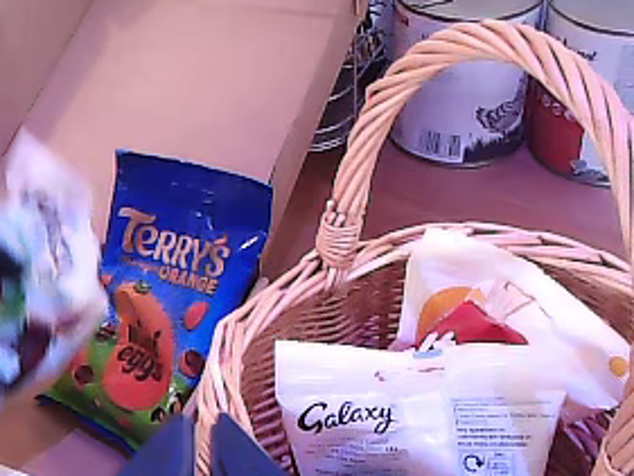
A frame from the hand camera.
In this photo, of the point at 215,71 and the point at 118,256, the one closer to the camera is the point at 118,256.
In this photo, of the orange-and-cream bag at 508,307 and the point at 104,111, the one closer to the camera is the orange-and-cream bag at 508,307.
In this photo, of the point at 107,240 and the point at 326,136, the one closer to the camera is the point at 107,240.
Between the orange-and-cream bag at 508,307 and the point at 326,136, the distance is 293 millimeters.
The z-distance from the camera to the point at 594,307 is 482 millimeters.
